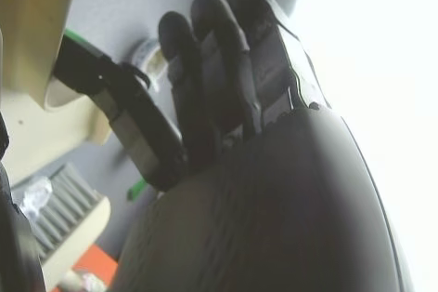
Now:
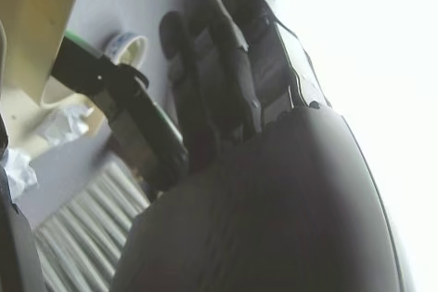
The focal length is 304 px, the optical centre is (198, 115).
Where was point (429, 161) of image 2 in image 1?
out of view
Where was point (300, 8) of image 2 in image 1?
[320, 16]
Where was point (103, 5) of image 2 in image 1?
[135, 14]
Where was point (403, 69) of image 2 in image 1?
[423, 76]
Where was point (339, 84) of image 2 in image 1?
[358, 90]
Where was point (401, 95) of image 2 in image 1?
[421, 101]
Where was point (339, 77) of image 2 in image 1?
[358, 83]
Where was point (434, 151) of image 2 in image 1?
out of view
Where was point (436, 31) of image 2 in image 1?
out of view
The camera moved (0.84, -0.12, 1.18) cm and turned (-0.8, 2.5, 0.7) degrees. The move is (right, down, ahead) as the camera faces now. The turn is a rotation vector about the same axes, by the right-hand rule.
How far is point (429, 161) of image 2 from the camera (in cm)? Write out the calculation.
In image 1: out of view, so can't triangulate
Depth ≈ 36.8 cm
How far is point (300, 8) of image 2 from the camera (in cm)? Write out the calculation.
In image 1: (320, 16)
Lens distortion: small
Corrected for the turn = (320, 16) rotated by (0.8, -2.5, -0.7) degrees = (304, 12)
Parallax in x = 304 − 300 = 4 px, too small to triangulate
Depth ≈ 29.5 cm
